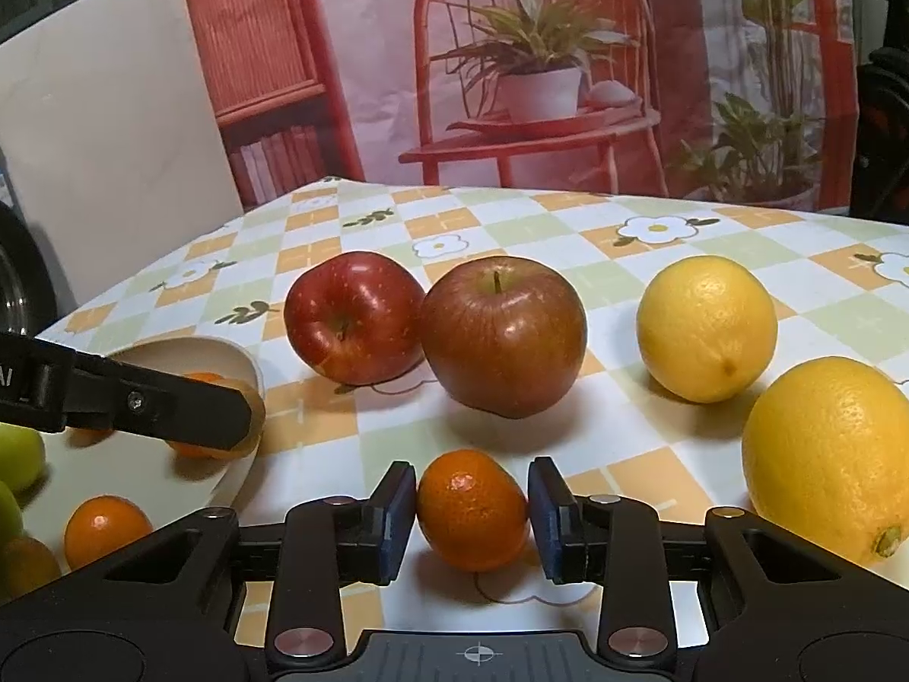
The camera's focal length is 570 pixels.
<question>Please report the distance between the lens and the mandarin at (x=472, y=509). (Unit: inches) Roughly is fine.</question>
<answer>Roughly 5in.</answer>
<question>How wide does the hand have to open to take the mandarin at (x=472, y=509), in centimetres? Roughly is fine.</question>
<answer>Roughly 3cm.</answer>
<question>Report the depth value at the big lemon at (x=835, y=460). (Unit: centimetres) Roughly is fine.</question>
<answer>Roughly 12cm.</answer>
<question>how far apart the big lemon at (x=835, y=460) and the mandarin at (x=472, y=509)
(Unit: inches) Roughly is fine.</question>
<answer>Roughly 4in.</answer>
